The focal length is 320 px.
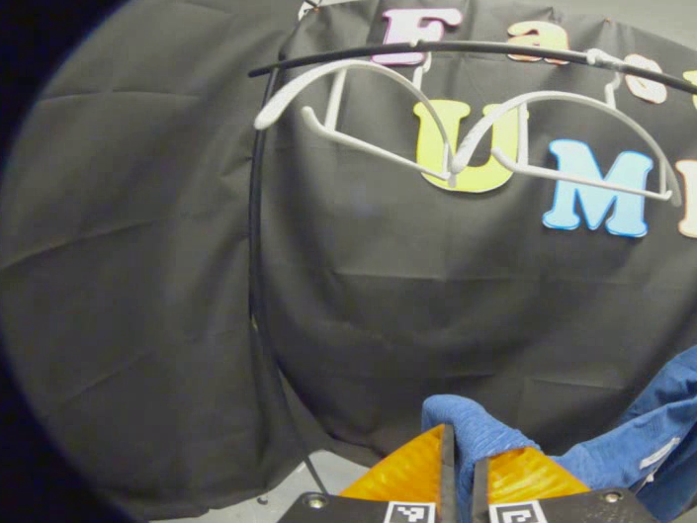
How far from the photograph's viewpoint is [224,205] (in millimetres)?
902

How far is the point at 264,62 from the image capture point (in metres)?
0.891

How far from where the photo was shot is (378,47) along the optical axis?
0.307m

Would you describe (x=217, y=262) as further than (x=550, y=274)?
Yes

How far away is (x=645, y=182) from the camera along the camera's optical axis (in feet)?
2.024

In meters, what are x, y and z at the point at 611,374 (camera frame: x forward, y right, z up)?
(0.684, 0.799, -0.430)

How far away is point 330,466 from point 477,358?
0.857 metres

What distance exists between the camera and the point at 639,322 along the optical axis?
2.107ft

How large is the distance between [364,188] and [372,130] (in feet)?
0.705

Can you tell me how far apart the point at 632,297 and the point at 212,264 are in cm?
126.3

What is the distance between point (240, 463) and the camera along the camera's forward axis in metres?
0.873

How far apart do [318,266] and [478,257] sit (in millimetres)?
461

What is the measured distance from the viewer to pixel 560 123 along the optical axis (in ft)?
2.297

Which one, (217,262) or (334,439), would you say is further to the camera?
(334,439)

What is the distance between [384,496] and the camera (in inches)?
2.88

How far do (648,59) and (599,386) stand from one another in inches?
52.86

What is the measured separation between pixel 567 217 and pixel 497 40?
2.336 ft

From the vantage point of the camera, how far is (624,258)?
658 millimetres

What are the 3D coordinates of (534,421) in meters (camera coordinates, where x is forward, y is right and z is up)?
(0.781, 0.559, -0.617)

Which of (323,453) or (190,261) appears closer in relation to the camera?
(190,261)

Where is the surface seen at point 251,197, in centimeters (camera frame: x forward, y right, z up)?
(48.0, -16.0, 11.1)
